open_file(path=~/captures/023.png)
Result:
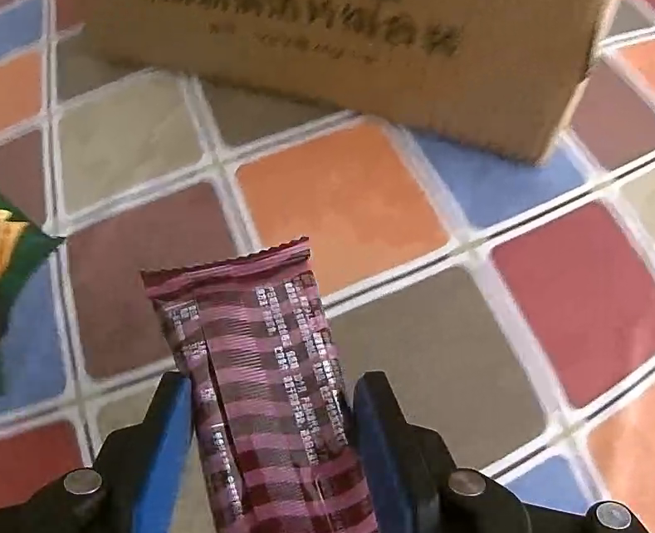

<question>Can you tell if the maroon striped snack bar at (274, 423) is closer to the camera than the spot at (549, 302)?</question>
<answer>yep</answer>
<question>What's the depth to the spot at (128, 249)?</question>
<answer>18.9cm</answer>
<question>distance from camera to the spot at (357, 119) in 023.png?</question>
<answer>21.8cm</answer>
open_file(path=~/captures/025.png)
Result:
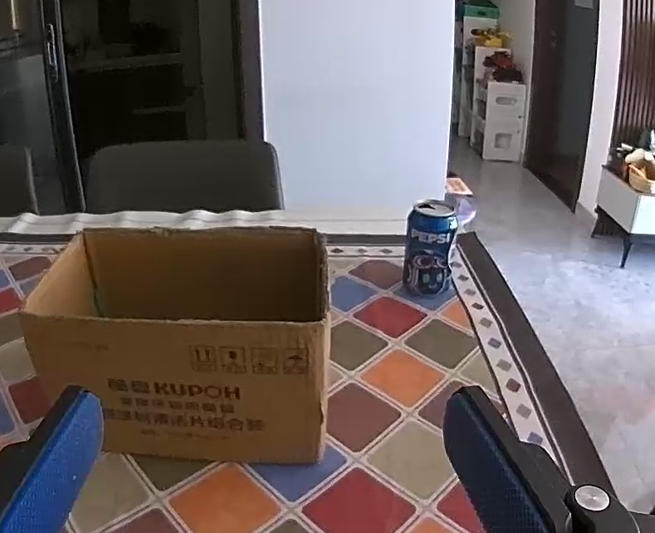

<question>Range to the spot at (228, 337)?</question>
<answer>33.5cm</answer>
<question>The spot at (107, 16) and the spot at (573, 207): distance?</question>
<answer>322.7cm</answer>
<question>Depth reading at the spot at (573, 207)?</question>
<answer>285.5cm</answer>
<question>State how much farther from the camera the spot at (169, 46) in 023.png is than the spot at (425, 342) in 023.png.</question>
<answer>4.5cm</answer>
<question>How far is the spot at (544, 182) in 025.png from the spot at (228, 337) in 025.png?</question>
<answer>338.4cm</answer>
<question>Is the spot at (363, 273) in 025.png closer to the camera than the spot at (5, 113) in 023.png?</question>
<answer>nope</answer>
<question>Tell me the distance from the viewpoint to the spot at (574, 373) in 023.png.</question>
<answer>16.3cm</answer>
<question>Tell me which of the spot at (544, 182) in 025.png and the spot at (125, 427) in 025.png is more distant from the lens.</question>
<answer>the spot at (544, 182) in 025.png</answer>
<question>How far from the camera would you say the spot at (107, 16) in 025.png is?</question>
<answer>289.6cm</answer>
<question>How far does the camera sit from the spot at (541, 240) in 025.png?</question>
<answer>251.6cm</answer>
